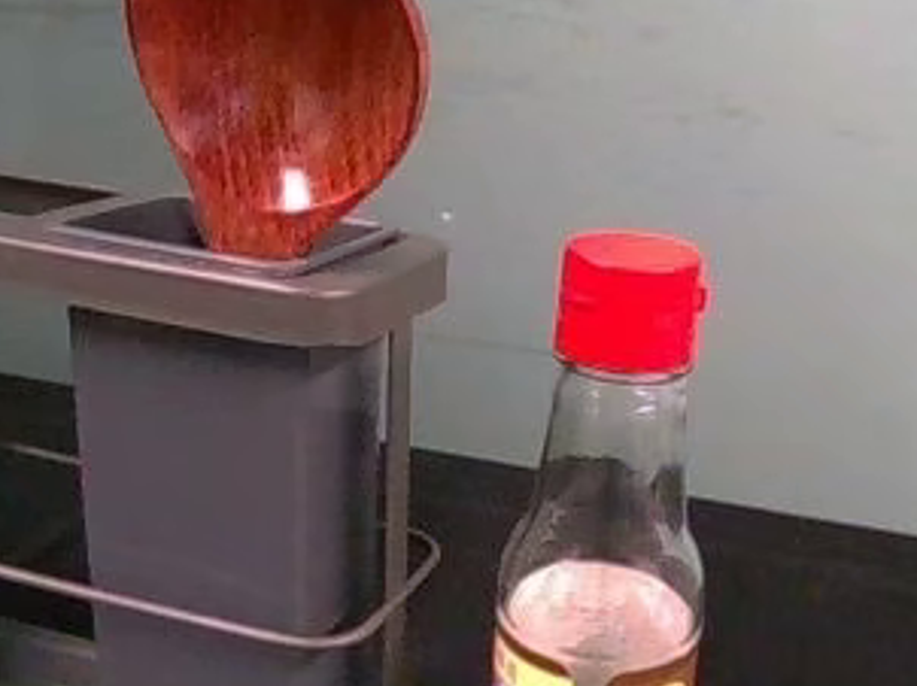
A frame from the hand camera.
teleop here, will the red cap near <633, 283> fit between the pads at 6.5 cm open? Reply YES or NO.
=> YES.
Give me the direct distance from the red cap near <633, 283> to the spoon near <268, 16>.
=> 8.4 cm.
